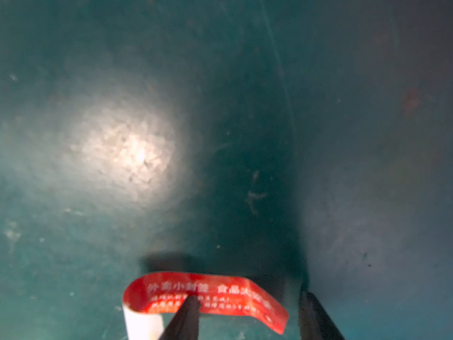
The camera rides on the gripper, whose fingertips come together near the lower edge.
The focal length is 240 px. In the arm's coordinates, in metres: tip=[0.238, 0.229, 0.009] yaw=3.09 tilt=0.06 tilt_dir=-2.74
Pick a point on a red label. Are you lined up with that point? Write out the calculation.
Red label: at (228, 294)
Spot straight below the gripper: (246, 312)
Gap right in the picture ≈ -0.007 m
Gap up in the picture ≈ 0.011 m
Picture right, in the arm's axes = (cos(yaw), sin(yaw)) = (cos(3.09), sin(3.09)) = (-0.999, 0.052)
Picture up, in the arm's axes = (-sin(yaw), cos(yaw)) = (-0.052, -0.999)
Move = gap right × picture right + gap up × picture up = -0.007 × (-0.999, 0.052) + 0.011 × (-0.052, -0.999) = (0.006, -0.011) m
Target = tip + move = (0.238, 0.229) + (0.006, -0.011) = (0.244, 0.218) m
Distance to move = √(0.006² + (-0.011)²) = 0.013 m
Lined up (within 0.02 m)? 0.013 < 0.02, so yes
